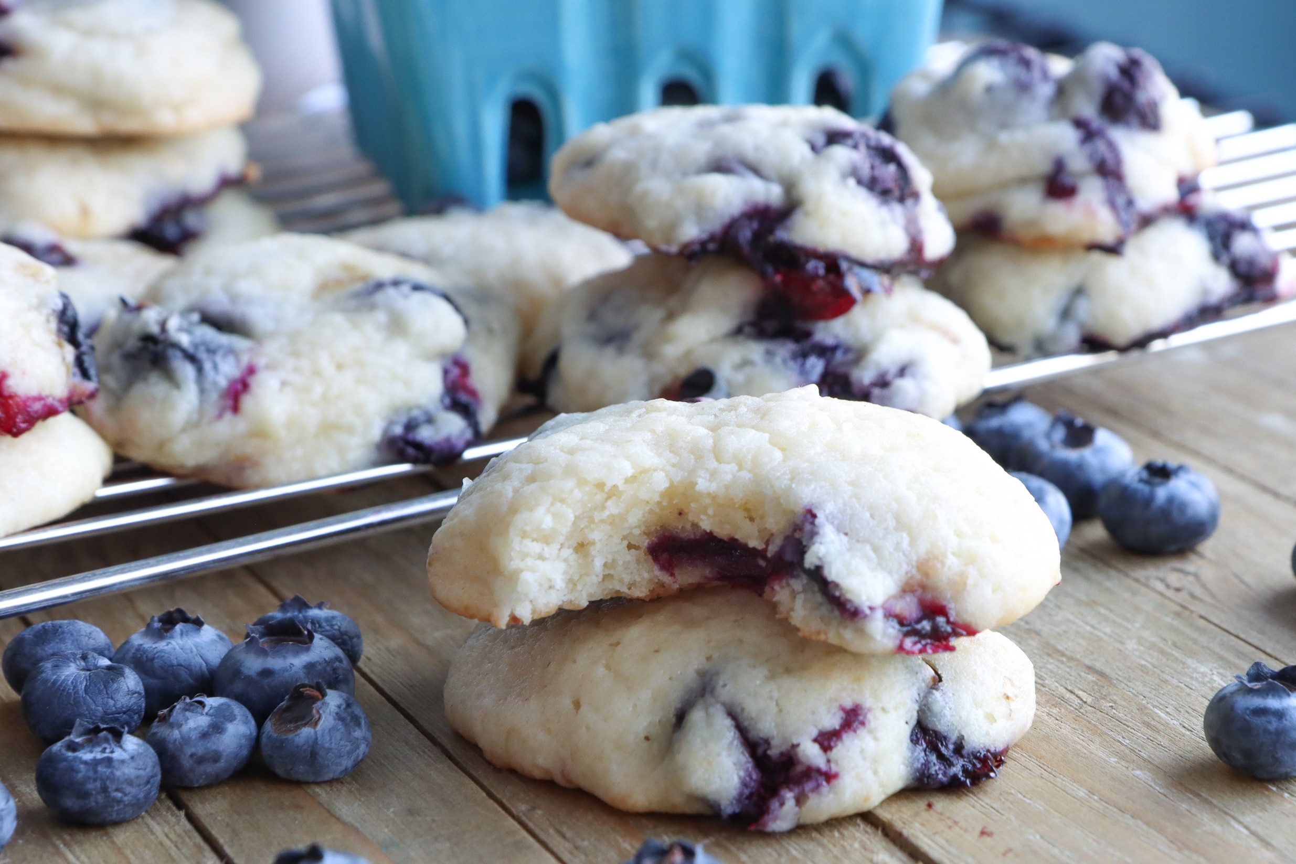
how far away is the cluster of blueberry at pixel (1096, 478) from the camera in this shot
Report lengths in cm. The cluster of blueberry at pixel (1096, 478) lies at roughly 29.4 centimetres from the camera.
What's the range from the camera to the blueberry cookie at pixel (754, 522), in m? The estimated depth of the blueberry cookie at pixel (754, 522) from the camera is 0.225 metres.
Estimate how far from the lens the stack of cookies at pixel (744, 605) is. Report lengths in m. The estimated depth of the stack of cookies at pixel (744, 605) from the camera is 0.233 metres.
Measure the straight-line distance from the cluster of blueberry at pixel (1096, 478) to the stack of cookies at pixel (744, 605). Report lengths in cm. Measured point to point, the cluster of blueberry at pixel (1096, 478) and the stack of cookies at pixel (744, 605) are 8.2 centimetres apart.
